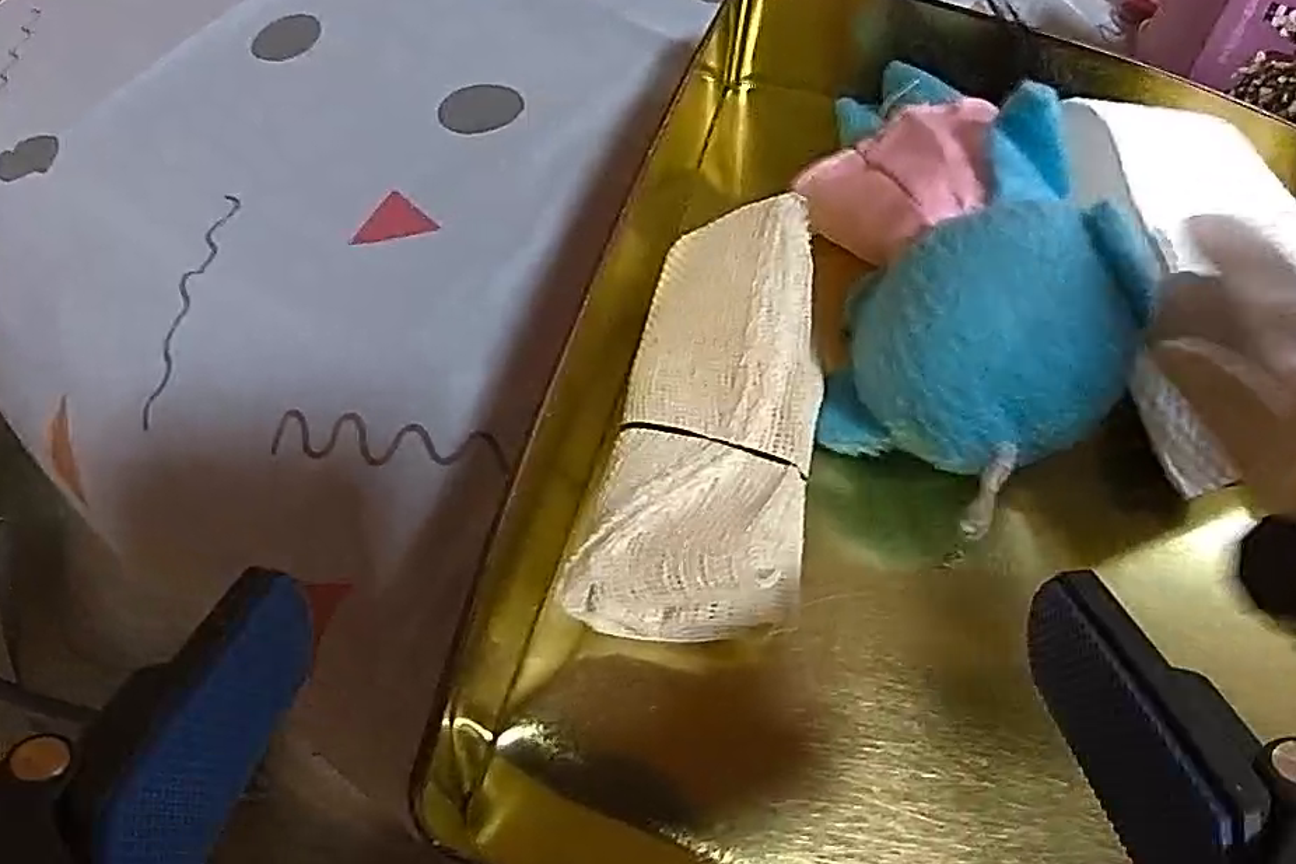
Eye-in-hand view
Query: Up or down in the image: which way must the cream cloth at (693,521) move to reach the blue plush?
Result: up
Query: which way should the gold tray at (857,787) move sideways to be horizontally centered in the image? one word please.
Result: left
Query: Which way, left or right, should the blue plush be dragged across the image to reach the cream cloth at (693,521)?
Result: left
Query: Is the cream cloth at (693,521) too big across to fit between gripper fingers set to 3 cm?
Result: Yes.
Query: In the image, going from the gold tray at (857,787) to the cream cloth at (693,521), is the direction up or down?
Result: up
